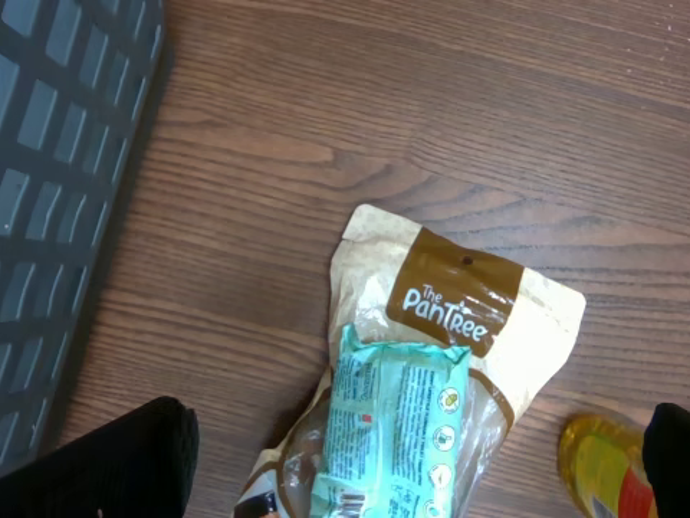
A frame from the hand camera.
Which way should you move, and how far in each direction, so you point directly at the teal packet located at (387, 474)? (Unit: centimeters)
Go 1.3 centimeters left and 13.7 centimeters down.
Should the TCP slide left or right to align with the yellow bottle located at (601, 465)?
Looks like right.
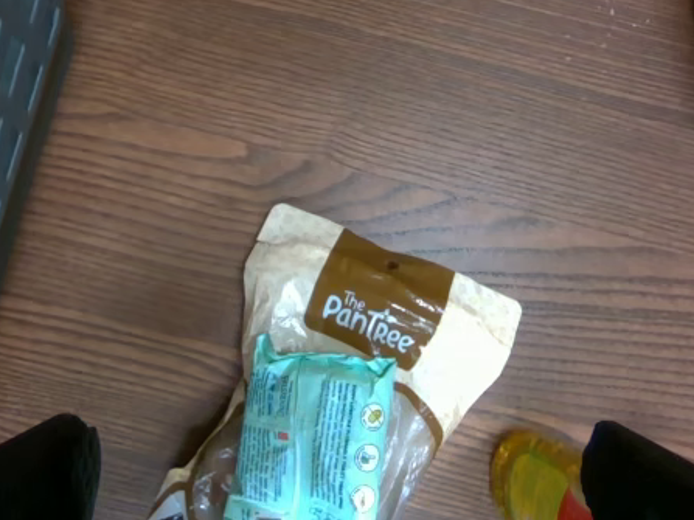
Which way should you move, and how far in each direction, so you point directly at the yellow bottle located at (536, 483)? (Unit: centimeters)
Go 10.4 centimeters right and 13.9 centimeters down.
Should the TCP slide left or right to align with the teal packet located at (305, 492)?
Looks like left.
